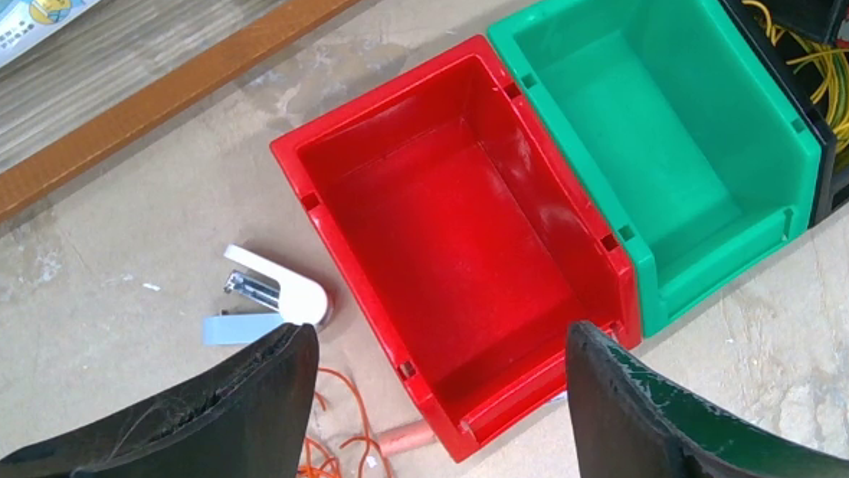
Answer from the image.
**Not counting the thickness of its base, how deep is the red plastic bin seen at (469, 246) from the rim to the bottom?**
3.0 inches.

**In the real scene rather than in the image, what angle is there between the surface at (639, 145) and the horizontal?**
0°.

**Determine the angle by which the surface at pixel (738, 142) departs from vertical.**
1°.

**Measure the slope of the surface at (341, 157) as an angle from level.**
89°.

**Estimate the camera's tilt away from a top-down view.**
10°.

